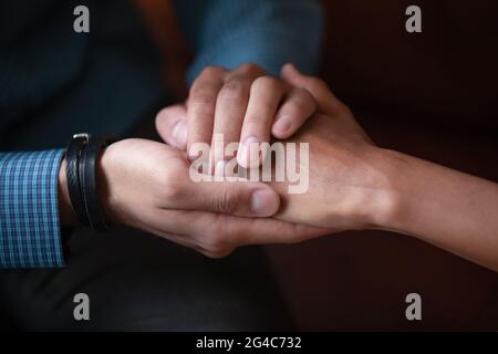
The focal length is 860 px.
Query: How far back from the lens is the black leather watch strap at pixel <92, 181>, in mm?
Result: 599 mm.
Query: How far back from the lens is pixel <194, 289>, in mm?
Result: 661 mm.
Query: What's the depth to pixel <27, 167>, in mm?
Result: 615 mm.
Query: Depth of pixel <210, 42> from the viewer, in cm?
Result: 80.4 cm.
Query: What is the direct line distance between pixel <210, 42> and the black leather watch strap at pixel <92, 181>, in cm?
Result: 25.2 cm.
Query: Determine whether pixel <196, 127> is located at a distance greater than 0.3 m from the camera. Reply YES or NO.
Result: YES.
